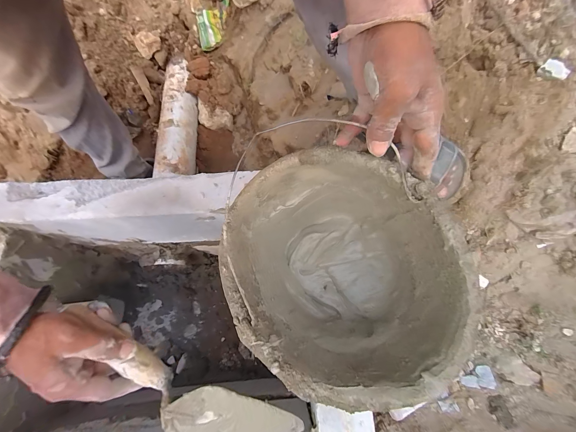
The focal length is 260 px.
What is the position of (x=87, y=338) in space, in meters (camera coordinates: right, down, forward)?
(-0.192, 0.117, 0.252)

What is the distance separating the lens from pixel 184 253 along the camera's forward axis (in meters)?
0.711

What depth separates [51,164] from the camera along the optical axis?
30.71 inches

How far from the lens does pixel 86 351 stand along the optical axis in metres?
0.250

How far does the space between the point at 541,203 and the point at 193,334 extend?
0.909m

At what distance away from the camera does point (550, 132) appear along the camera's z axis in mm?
457

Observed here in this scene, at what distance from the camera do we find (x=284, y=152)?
74.2cm

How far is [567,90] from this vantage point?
434 millimetres

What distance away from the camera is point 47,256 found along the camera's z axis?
0.533 metres

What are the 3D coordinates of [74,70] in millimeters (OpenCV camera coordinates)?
(-392, -268, 483)

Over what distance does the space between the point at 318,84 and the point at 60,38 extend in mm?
500

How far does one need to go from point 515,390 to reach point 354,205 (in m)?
0.473

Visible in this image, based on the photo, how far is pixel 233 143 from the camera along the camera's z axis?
0.920 meters

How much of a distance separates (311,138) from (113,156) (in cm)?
51.9

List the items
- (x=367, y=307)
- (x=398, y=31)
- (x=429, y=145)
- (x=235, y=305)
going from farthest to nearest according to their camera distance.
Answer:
(x=367, y=307) > (x=235, y=305) > (x=429, y=145) > (x=398, y=31)

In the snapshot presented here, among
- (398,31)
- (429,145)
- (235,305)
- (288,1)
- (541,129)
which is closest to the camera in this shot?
(398,31)

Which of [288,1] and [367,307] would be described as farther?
[288,1]

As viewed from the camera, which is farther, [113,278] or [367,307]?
[113,278]

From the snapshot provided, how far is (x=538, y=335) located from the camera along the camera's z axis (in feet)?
1.634

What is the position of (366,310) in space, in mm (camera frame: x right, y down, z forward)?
(107, 128, 359)

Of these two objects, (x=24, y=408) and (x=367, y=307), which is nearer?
(x=367, y=307)

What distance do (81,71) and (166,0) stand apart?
0.580 m

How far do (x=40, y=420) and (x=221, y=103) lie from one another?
2.845 feet
